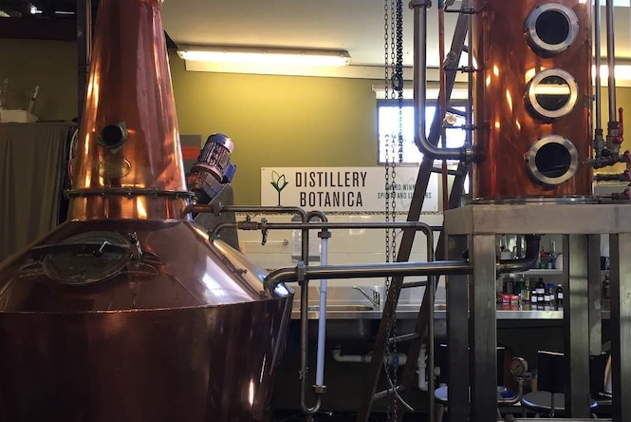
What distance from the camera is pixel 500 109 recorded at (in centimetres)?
171

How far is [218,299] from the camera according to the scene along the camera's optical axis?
5.39ft

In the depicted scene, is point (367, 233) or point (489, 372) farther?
point (367, 233)

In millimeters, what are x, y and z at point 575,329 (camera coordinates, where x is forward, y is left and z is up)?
(2099, -930, -423)

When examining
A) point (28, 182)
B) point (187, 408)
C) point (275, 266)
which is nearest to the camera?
point (187, 408)

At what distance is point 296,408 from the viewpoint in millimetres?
4827

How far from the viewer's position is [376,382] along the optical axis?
258cm

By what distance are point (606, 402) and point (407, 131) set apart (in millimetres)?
3880

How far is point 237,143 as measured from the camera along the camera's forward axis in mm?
5807

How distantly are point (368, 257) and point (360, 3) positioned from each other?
8.27 ft

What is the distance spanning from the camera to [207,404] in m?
1.61

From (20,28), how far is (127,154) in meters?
4.16

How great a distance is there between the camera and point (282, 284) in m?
2.05

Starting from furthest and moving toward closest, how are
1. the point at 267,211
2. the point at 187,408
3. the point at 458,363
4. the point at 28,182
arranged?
the point at 28,182
the point at 267,211
the point at 458,363
the point at 187,408

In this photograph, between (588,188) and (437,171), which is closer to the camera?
(588,188)

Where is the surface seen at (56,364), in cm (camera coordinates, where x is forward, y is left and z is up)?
(152, 63, -38)

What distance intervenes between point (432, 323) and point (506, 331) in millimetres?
2775

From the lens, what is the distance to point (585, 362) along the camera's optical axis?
2.07 m

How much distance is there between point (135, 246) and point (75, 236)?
0.19 metres

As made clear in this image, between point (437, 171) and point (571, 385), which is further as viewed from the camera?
point (437, 171)

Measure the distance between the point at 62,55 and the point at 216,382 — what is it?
4699mm

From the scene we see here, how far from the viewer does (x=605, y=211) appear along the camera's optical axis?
1618mm

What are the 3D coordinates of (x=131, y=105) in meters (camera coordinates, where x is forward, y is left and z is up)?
(1.85, 0.56, 0.32)
